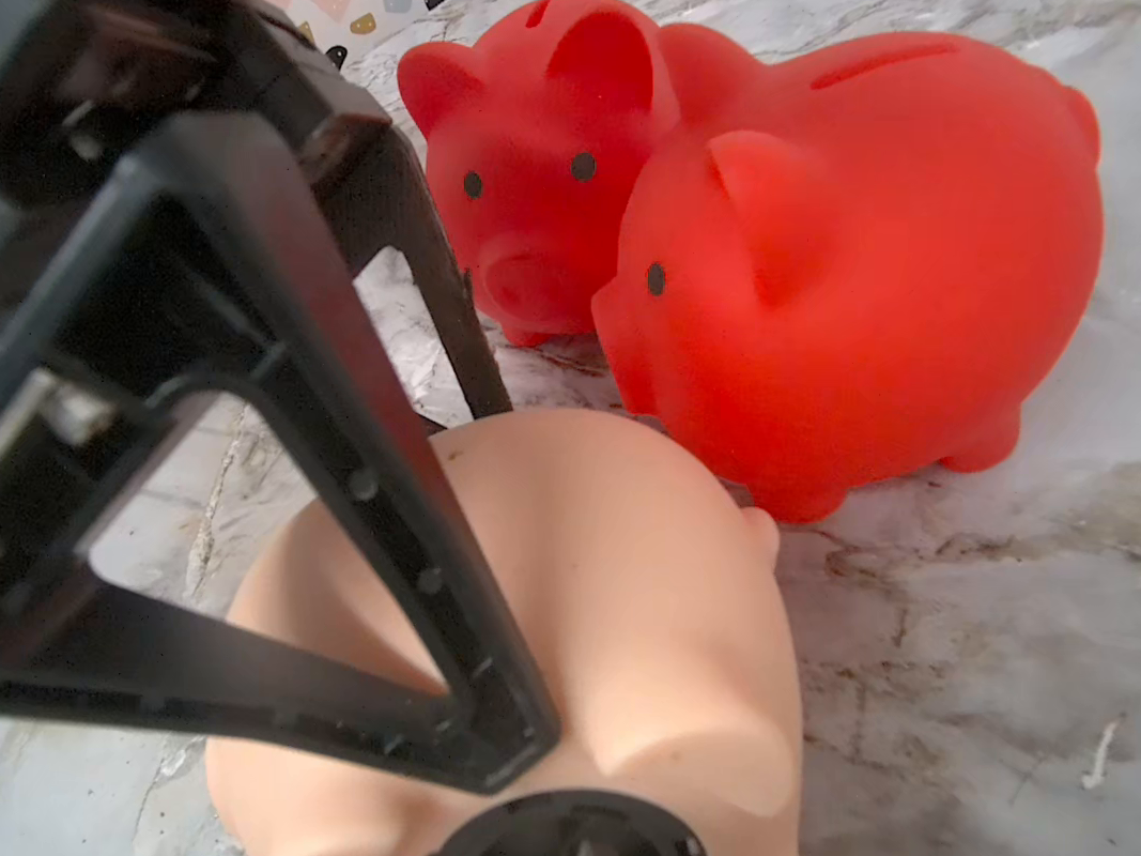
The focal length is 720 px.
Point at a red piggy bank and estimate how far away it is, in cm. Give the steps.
Position in the image: (843, 302)
Endpoints: (625, 217), (1074, 330)
Size in the image = sqrt((1074 - 625)**2 + (330 - 217)**2) = 463 px
Physical size ~ 10.5 cm
Depth = focal length * physical size / size in the image = 720 * 10.5 / 463 = 16.3 cm
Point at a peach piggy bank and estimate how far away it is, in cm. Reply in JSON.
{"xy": [629, 555], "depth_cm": 11.2}
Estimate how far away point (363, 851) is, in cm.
9.6
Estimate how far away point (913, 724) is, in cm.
17.1
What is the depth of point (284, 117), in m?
0.106
